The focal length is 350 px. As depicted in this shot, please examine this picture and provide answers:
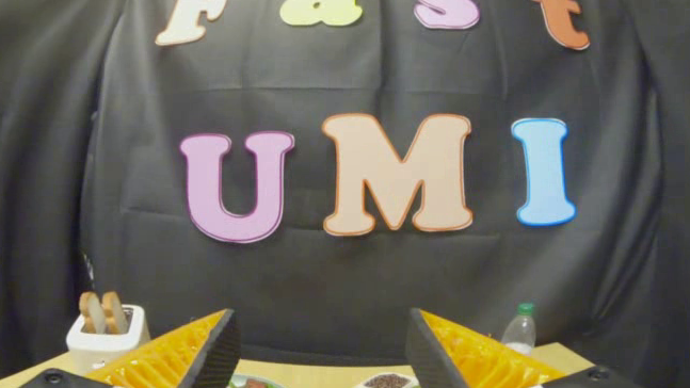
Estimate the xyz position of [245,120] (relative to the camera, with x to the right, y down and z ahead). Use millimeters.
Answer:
(-248, -210, 835)

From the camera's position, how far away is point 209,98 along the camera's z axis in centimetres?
84.4

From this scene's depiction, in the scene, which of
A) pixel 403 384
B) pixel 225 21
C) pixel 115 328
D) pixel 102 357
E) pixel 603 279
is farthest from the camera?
pixel 225 21

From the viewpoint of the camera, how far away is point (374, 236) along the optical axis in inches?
31.54

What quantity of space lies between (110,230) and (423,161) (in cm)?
86.8

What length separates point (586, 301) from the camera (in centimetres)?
73.5

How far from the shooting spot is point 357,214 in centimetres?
80.6

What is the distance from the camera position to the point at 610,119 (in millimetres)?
765

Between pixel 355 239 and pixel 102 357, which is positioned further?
pixel 355 239

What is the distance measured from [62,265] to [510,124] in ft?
4.33

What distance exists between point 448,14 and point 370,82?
35.1 cm

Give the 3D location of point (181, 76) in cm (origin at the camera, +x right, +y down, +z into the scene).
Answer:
(-45.6, -37.7, 85.3)

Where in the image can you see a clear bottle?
(519, 330)

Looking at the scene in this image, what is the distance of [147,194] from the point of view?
82.8 cm

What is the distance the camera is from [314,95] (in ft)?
2.74

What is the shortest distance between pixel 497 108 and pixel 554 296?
573 mm

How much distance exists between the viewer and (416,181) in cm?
80.5

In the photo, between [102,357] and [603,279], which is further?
[603,279]
